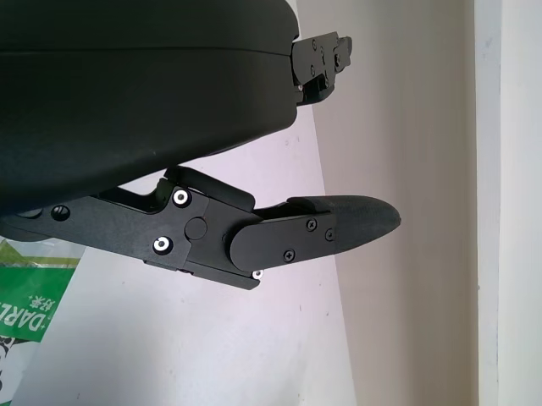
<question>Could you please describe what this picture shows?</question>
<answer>The picture shows the black, jointed fingers of a robotic gripper over a white surface, with part of a green printed package at the left and pale beige and white areas at the right.</answer>
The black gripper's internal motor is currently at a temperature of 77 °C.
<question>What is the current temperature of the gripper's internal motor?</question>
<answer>The gripper's internal motor is currently at 77 °C.</answer>
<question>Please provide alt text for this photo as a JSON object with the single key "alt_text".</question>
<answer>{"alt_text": "Black mechanical gripper fingers above a white surface, with a partly visible green package at the left edge."}</answer>
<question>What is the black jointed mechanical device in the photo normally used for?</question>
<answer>It is normally used for grasping and holding objects.</answer>
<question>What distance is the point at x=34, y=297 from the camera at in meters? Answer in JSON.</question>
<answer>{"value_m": 0.123}</answer>
